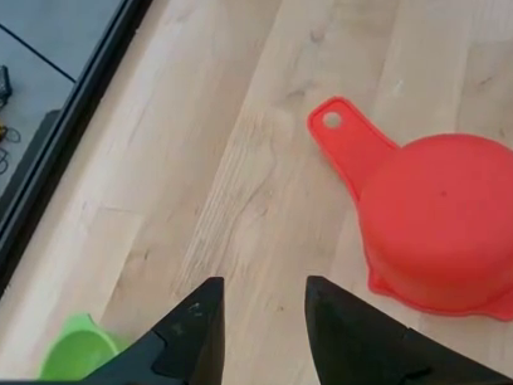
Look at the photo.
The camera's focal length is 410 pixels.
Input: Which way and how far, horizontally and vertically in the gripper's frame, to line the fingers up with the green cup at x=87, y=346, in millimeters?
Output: The gripper should go 91 mm left and 87 mm down.
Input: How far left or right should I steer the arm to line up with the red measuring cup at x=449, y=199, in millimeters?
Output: Just about 76 mm right.
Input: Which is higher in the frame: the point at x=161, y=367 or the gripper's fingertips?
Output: The gripper's fingertips are higher in the frame.
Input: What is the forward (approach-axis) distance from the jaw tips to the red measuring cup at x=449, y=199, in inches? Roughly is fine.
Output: Roughly 2 in.
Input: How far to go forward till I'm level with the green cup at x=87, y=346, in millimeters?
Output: The green cup at x=87, y=346: 99 mm.
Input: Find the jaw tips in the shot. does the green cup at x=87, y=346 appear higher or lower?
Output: The green cup at x=87, y=346 is lower in the shot.
